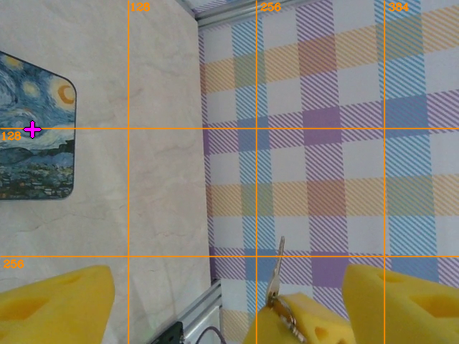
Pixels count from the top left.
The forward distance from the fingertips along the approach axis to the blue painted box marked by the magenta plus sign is 7.3 inches.
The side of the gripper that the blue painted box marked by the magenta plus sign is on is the left.
